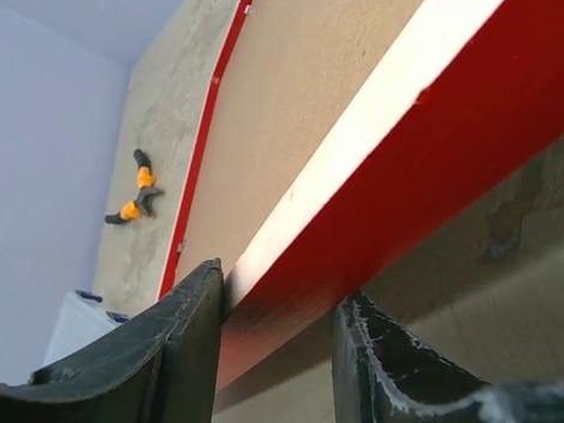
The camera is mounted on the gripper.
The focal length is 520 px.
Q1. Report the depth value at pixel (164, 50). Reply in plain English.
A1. About 29.7 inches from the camera.

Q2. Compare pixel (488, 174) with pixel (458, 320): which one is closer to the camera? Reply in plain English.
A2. Pixel (488, 174) is closer to the camera.

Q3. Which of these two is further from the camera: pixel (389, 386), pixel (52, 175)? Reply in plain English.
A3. Probably pixel (52, 175).

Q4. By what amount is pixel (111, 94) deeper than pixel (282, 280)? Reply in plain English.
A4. Depth difference is 28.5 inches.

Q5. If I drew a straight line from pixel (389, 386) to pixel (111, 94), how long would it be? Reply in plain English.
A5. approx 33.5 inches

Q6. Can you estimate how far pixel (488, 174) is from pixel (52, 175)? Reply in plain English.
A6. roughly 28.6 inches

